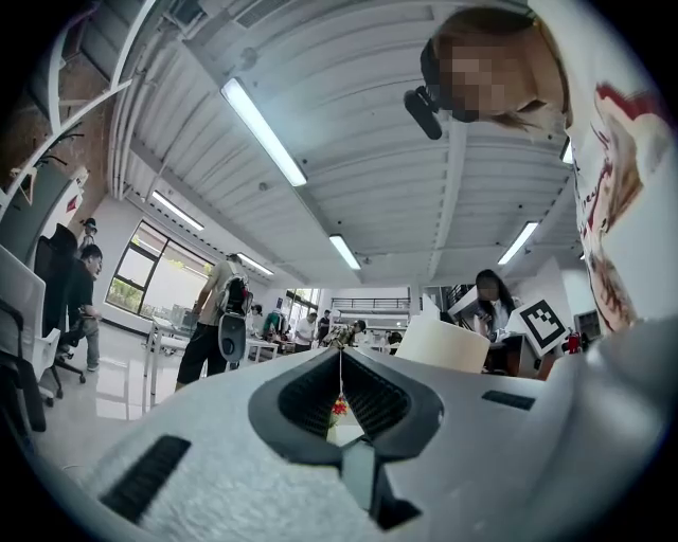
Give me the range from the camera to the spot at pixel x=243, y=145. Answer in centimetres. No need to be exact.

152 cm.

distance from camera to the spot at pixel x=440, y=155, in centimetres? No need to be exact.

142 cm.

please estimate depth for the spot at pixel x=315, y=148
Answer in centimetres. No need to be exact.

159 cm.

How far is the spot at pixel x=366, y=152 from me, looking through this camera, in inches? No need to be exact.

62 in.

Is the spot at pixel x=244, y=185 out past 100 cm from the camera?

Yes.

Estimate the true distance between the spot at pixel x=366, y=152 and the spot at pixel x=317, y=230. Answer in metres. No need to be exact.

1.73 m.

